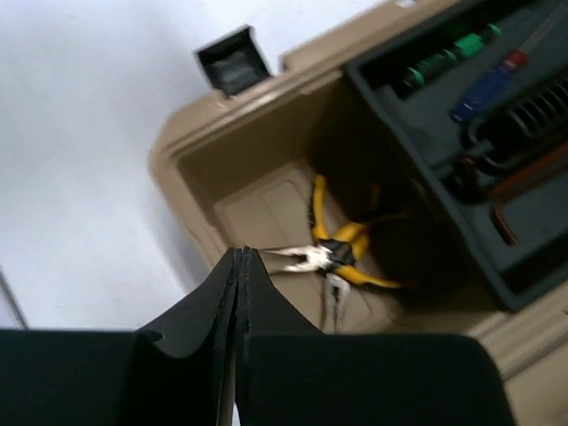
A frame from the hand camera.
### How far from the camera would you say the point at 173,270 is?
0.444 metres.

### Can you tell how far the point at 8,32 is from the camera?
0.492 metres.

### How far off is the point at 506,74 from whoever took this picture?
0.349 metres.

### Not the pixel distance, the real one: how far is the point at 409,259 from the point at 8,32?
0.534 metres.

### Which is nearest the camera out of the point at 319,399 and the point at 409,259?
The point at 319,399.

